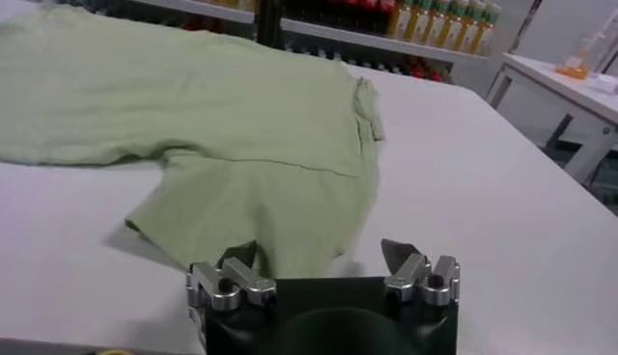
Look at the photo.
Operator: Please estimate how far the surface at (64,294) lies from the surface at (45,302). Answer in centimetres. Just the number.
Robot: 1.1
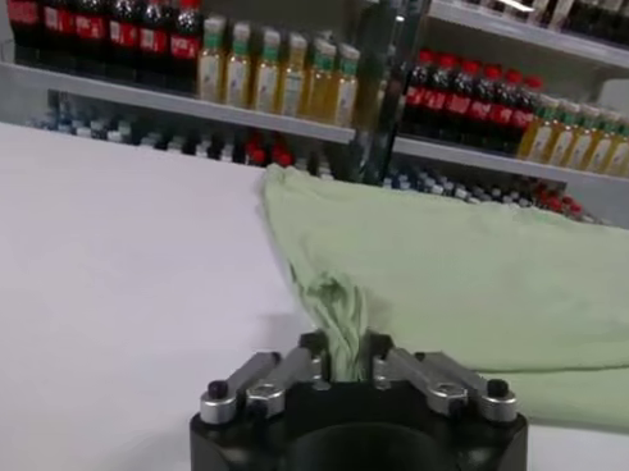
Operator: Please estimate how far the surface at (423,59) lies from the surface at (224,50). Answer in centimetres. Just the number.
Robot: 53.0
